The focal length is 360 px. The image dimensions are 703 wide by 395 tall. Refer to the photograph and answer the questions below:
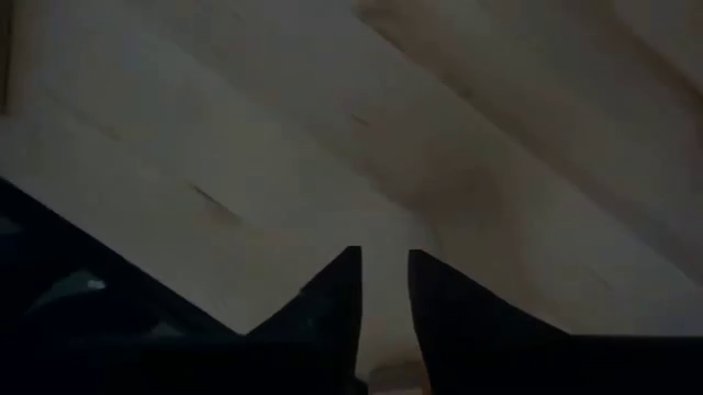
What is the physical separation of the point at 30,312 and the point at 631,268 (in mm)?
288

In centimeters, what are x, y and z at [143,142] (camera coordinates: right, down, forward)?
(-8.8, -2.4, 14.6)

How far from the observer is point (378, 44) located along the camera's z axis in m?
0.121

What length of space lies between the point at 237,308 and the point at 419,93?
0.126m

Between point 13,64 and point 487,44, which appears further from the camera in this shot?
point 13,64

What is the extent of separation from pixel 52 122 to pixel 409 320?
175mm

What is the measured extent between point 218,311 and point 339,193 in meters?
0.087

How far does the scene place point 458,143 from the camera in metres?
0.128

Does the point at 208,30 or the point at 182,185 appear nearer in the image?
the point at 208,30

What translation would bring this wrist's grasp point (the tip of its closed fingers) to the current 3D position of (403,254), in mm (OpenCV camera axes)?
(10, 4, 37)

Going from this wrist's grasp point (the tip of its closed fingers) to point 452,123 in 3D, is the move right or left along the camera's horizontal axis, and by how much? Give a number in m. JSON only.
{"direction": "right", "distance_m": 0.024}

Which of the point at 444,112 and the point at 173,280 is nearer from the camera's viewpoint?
the point at 444,112

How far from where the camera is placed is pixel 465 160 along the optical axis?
130 mm

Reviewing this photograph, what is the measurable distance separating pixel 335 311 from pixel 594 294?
0.401 feet

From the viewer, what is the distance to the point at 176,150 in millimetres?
146

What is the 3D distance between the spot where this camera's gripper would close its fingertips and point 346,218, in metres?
0.040

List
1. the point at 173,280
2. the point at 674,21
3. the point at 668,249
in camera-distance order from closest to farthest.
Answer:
the point at 674,21 → the point at 668,249 → the point at 173,280

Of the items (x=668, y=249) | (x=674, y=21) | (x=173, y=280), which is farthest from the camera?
(x=173, y=280)

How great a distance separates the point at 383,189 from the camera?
138 millimetres

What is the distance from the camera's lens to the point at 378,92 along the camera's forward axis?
0.415 feet

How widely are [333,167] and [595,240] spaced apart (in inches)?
4.05

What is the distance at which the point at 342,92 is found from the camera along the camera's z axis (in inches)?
5.06

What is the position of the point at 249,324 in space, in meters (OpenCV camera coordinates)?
(-0.050, 0.060, 0.171)

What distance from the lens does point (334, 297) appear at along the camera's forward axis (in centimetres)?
7.2

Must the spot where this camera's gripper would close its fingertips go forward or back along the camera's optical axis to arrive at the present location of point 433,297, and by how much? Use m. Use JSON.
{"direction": "back", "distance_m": 0.021}

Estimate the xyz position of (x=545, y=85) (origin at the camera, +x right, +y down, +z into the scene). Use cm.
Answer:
(6.3, -3.8, 11.8)

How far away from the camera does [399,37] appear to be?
12.0 centimetres
